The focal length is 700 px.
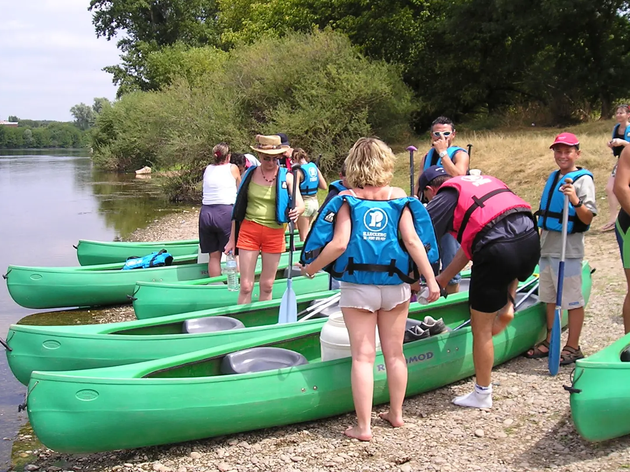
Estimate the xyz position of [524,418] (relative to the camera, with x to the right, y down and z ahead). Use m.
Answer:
(1.29, 1.13, 4.29)

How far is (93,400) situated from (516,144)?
44.2ft

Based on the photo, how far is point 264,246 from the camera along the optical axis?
5.80m

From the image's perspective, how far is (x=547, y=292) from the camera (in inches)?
202

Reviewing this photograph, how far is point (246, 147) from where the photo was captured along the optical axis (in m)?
20.3

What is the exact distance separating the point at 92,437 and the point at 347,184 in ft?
6.59

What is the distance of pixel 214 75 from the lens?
2259cm

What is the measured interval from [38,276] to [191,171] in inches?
511

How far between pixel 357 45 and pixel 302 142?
19.9 feet

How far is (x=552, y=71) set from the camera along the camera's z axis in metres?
22.9

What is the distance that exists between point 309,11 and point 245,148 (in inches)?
370

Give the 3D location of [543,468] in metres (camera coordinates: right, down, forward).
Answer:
(1.19, 1.22, 3.63)

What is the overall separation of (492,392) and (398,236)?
1606mm

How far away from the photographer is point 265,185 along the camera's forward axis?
574cm

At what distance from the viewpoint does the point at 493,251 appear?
394 centimetres

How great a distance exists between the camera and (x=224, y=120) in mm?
20394

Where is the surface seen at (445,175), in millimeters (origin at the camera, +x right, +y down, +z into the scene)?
(938, -440, 5012)

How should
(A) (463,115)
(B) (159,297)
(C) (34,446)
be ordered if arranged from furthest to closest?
1. (A) (463,115)
2. (B) (159,297)
3. (C) (34,446)

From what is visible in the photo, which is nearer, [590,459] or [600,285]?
[590,459]

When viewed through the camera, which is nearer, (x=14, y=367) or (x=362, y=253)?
(x=362, y=253)

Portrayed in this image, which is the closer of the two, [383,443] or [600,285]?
[383,443]

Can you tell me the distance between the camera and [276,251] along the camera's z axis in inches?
230

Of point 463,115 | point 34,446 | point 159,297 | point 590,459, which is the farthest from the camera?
point 463,115
